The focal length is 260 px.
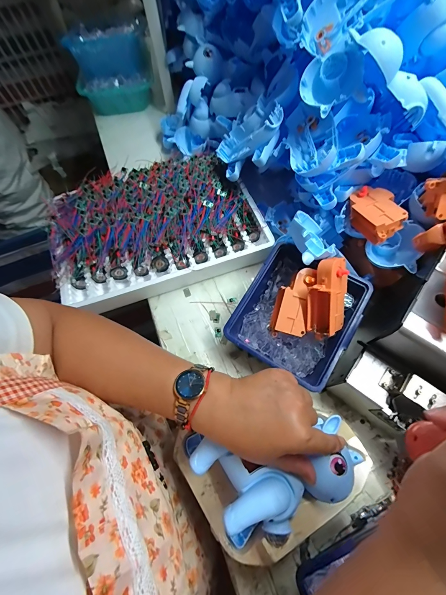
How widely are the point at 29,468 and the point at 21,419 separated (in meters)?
0.03

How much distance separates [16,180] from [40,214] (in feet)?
0.52

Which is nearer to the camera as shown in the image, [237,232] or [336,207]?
[336,207]

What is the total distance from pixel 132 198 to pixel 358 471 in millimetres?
502

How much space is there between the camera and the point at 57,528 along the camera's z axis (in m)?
0.16

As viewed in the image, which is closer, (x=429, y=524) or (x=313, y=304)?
(x=429, y=524)

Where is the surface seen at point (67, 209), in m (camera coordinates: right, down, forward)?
(-0.268, -0.151, 0.446)

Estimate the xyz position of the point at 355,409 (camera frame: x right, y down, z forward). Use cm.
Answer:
(18.1, 15.4, 35.6)

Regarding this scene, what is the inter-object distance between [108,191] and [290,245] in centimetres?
32.3

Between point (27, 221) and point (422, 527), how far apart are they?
4.233ft

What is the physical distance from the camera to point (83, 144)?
953 mm

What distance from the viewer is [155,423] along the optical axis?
0.35 m

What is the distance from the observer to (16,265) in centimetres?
93.2

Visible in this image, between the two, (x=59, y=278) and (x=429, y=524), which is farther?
(x=59, y=278)

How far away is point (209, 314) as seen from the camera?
41.9cm

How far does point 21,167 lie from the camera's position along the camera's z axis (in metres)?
0.87

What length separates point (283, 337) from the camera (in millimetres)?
366

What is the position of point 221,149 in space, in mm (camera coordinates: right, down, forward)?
(-2, -256, 449)

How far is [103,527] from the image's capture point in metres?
0.17

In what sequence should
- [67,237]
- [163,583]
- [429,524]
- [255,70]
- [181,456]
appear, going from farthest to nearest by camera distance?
[255,70] > [67,237] > [181,456] > [163,583] > [429,524]

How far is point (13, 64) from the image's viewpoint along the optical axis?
0.91 metres

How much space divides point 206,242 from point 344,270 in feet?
0.71

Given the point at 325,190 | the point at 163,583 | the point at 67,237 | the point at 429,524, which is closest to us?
the point at 429,524
